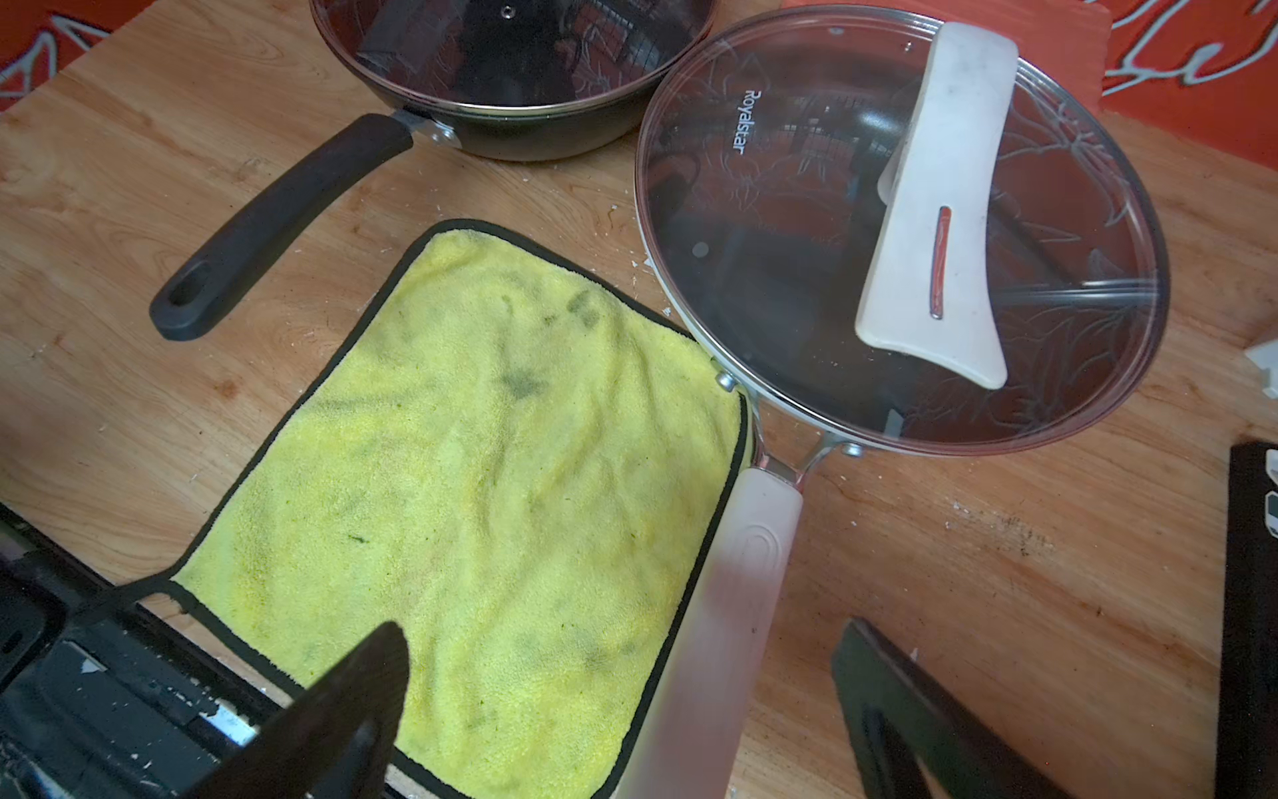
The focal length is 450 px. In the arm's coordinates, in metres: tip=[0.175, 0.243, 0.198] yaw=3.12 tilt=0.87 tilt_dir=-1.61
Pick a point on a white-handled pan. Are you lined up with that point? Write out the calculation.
White-handled pan: pixel (747, 554)
Spot straight below the gripper: (620, 614)
Gap right in the image ≈ 0.050 m
Gap up in the image ≈ 0.024 m
Image right, in the arm's axes = (cos(yaw), sin(yaw)) = (cos(3.12), sin(3.12)) = (-1.000, 0.022)
Image up, in the arm's axes = (-sin(yaw), cos(yaw)) = (-0.022, -1.000)
Move = gap right · image right + gap up · image up = 0.050 · (-1.000, 0.022) + 0.024 · (-0.022, -1.000) = (-0.051, -0.023) m
Target = tip + move = (0.175, 0.243) + (-0.051, -0.023) = (0.124, 0.220) m
Length of the move = √((-0.051)² + (-0.023)²) = 0.056 m
Lined up (within 0.02 m)? 0.056 ≥ 0.02, so no
